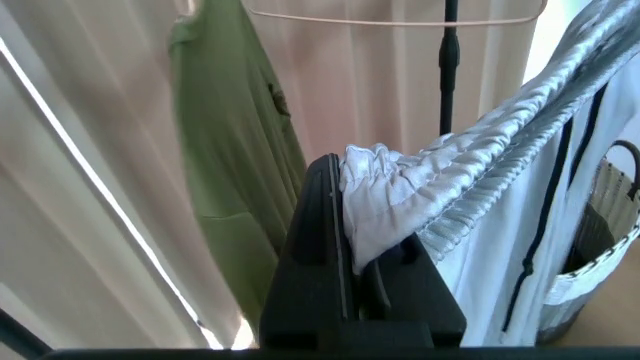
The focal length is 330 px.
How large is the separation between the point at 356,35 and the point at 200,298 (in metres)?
0.756

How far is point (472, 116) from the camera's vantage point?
1019 millimetres

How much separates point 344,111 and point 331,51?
0.503 feet

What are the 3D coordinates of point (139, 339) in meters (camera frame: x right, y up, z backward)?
(-0.453, -0.411, -0.830)

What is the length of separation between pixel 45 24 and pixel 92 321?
620 millimetres

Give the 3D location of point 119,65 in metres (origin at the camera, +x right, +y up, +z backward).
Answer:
(-0.345, 0.204, -0.569)

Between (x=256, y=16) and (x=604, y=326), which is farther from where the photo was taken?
(x=604, y=326)

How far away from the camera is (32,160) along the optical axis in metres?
0.562

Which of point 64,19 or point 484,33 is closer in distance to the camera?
point 64,19

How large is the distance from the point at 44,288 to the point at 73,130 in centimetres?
34.9

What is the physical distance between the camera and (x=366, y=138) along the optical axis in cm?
90.7

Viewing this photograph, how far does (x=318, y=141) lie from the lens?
0.842 m

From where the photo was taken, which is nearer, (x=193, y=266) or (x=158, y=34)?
(x=158, y=34)

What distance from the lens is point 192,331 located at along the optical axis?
851 mm

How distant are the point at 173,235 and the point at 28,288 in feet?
0.905

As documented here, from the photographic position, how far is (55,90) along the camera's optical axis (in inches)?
20.36

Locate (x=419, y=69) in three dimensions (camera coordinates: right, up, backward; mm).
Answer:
(279, 297, -861)

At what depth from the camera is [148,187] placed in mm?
670

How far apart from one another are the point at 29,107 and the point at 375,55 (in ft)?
2.263

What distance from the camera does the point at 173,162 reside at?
696mm

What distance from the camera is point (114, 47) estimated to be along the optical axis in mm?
553
